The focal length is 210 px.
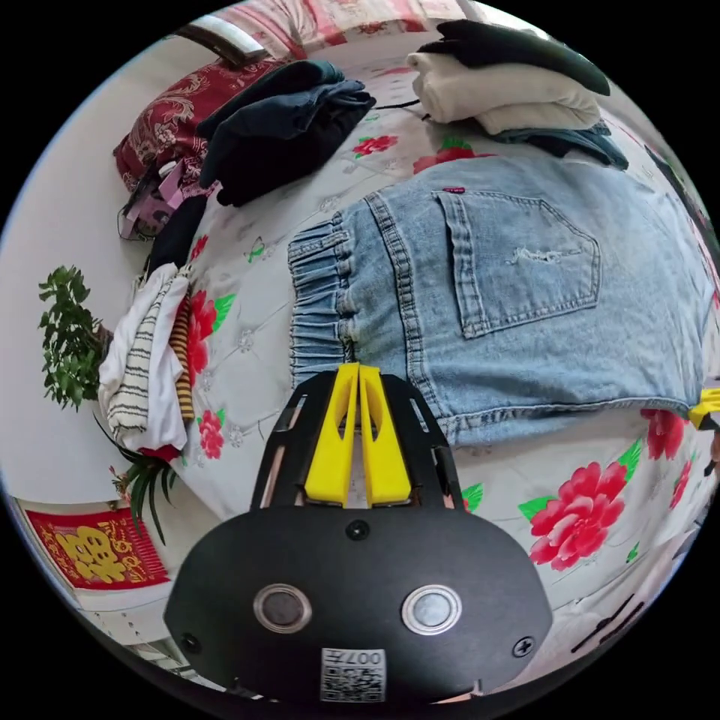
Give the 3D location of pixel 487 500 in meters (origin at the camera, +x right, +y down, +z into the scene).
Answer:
(0.102, 0.110, 0.134)

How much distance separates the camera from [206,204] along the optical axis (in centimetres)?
41.3

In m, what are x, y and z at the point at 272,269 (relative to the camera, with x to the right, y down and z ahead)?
(-0.118, -0.125, 0.243)

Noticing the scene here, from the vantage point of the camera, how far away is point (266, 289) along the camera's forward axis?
0.24 meters

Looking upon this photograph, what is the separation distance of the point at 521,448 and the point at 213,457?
371mm

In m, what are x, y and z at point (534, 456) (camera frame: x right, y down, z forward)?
(0.136, 0.072, 0.126)

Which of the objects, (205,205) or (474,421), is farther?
(205,205)

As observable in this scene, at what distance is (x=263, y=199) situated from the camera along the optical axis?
0.947 ft

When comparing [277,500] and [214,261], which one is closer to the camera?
[277,500]

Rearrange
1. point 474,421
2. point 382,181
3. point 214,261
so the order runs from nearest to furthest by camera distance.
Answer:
1. point 474,421
2. point 382,181
3. point 214,261

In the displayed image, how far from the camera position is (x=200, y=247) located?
14.07 inches

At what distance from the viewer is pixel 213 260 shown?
0.31 meters

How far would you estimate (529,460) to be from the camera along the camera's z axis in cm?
12.7

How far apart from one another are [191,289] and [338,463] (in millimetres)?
477

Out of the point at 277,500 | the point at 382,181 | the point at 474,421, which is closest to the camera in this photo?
the point at 277,500

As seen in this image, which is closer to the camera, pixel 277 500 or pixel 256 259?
pixel 277 500

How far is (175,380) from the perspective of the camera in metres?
0.25

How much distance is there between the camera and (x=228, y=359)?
0.25 m

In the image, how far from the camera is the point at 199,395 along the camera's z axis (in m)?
0.28

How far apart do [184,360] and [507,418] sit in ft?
1.45

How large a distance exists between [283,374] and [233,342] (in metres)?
0.10

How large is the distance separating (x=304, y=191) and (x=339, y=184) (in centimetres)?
6.2

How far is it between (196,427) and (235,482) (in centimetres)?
12.6
